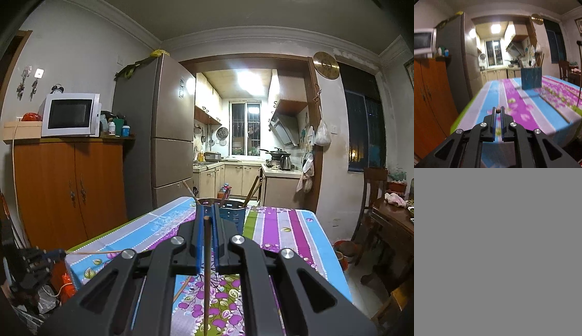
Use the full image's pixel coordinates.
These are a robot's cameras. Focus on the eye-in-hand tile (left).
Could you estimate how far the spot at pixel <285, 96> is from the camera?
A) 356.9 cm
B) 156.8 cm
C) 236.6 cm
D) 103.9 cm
B
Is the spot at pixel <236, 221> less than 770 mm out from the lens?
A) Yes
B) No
A
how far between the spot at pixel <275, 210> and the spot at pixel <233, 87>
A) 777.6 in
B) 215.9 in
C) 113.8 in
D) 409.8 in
C
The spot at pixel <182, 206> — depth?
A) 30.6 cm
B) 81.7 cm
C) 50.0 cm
B
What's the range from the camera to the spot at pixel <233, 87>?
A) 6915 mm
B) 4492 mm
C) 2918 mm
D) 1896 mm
C
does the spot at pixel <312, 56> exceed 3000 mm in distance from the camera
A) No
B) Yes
A
